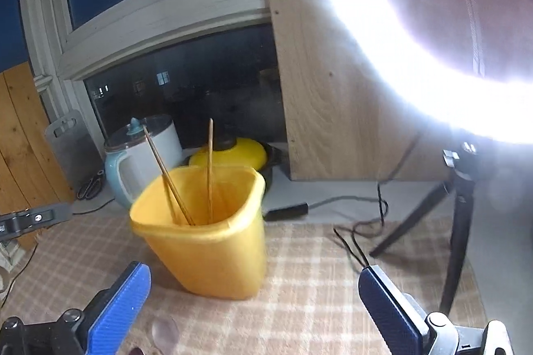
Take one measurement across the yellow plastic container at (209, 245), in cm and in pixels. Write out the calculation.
Real size ≈ 17.0 cm
Edge pixels: (196, 166), (198, 294)
Size in the image = √((198 - 196)² + (294 - 166)²) = 128 px
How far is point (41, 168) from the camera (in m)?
0.510
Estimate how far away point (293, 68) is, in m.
0.403
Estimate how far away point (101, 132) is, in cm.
70.9
